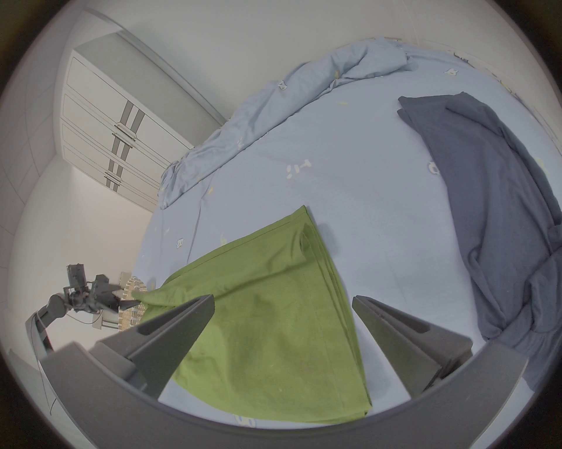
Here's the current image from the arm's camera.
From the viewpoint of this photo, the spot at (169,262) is 40.9 cm away.
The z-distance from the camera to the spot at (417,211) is 13.0 cm.
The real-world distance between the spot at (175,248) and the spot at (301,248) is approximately 43.1 cm.
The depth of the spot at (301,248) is 18.7 cm.
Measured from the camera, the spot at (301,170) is 25.5 cm away.
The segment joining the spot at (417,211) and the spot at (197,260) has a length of 38.8 cm.
